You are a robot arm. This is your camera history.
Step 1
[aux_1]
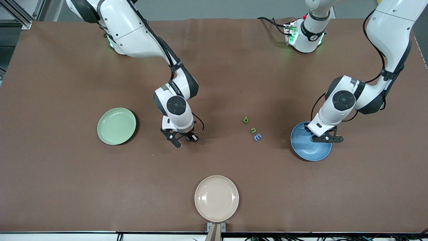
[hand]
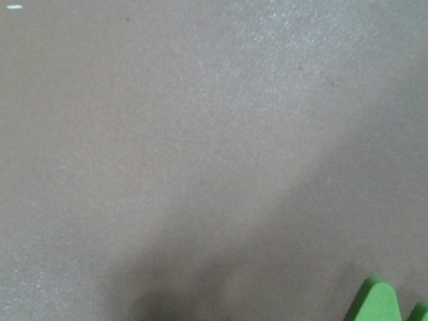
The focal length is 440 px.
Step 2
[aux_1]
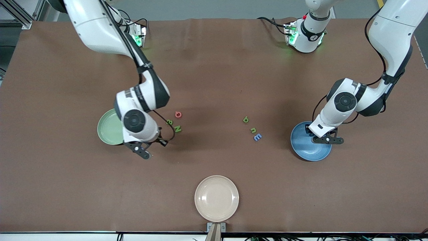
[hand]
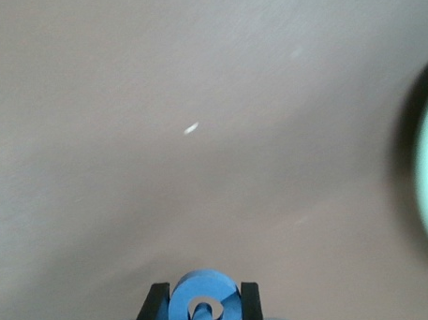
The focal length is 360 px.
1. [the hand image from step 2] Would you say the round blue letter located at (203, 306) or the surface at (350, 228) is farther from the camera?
surface at (350, 228)
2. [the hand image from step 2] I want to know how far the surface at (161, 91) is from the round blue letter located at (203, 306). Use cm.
13.4
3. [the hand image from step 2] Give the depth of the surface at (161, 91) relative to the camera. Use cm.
22.8
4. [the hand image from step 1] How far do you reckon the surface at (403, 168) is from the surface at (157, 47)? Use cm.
9.4
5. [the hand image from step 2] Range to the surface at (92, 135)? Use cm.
22.9
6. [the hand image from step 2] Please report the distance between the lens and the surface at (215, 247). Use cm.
24.6
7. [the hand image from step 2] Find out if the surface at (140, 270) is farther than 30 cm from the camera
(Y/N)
N
